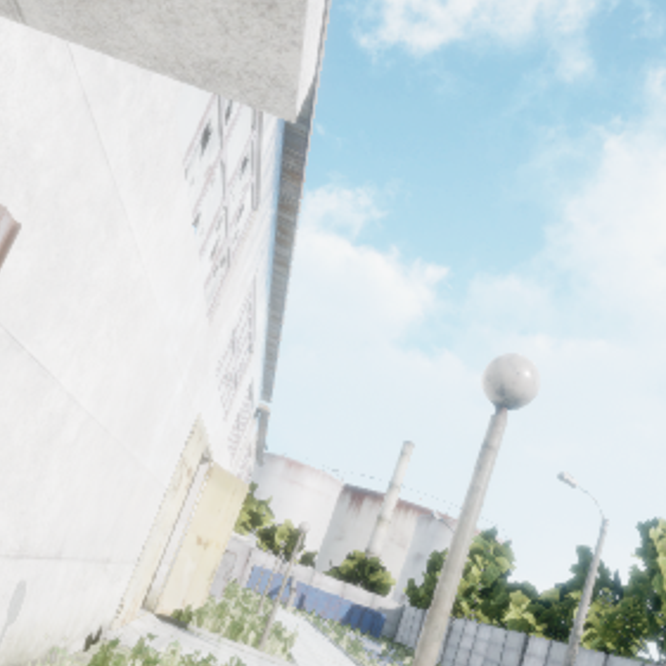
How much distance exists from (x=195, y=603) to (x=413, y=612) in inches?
1924

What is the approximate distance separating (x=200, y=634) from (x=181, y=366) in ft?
32.9

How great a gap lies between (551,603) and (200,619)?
34.0 metres

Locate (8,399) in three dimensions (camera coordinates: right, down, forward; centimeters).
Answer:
(-205, 43, 464)

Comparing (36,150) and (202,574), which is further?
(202,574)

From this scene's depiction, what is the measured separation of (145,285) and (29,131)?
10.5 ft

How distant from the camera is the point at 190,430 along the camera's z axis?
43.2 ft

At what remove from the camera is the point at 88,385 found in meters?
6.23

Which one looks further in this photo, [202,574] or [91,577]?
[202,574]

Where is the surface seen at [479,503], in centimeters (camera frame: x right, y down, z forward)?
(78, 93, 406)

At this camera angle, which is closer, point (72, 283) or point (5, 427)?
point (5, 427)

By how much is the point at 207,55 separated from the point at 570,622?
49798 millimetres

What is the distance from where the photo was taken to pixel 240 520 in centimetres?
7128

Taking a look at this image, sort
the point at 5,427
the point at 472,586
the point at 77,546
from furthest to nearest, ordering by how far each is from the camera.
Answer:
the point at 472,586 → the point at 77,546 → the point at 5,427

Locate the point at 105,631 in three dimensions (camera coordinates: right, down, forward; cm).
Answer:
(-370, 485, 1169)

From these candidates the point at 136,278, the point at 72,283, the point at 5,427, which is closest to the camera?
the point at 5,427

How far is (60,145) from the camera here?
13.8ft

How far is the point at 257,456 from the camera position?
43728mm

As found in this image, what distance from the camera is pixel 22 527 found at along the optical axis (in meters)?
5.77

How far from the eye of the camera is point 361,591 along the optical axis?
68560mm

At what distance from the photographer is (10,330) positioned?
171 inches

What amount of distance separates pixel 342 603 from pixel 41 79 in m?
62.4

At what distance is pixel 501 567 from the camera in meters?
57.8
